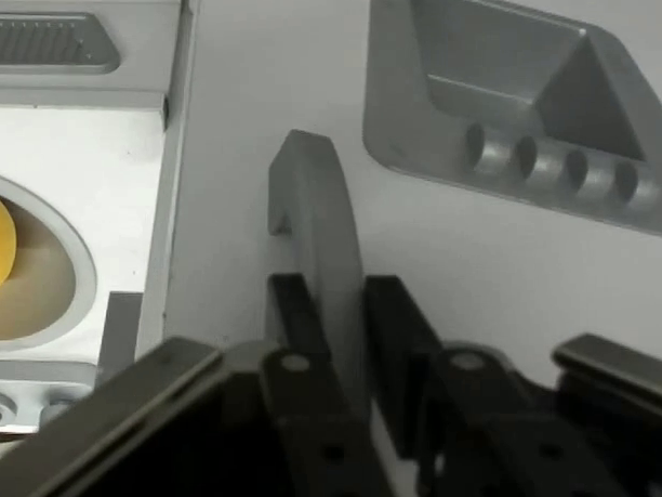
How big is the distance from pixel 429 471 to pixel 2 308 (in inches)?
14.89

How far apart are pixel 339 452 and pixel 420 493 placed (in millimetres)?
44

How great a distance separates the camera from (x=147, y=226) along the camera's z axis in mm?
394

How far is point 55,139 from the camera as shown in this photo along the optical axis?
347 mm

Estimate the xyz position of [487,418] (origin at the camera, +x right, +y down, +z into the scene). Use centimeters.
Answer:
(2.0, 2.3, 11.0)

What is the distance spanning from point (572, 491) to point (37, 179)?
1.056 ft

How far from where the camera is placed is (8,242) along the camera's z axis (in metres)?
0.417

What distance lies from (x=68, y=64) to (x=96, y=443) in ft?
0.952

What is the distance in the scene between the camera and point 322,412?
0.109 meters

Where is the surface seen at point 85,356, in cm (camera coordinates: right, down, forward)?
(-15.2, 6.8, 47.8)

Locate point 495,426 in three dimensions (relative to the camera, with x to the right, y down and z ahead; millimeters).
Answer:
(21, 23, 107)

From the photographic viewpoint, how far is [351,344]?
16.0cm

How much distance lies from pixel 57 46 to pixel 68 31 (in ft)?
0.044

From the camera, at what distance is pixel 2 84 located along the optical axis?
339 mm

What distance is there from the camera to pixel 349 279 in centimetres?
17.0

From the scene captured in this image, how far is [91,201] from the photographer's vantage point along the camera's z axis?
0.378m

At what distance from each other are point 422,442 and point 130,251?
0.299 metres

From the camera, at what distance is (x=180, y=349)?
124mm
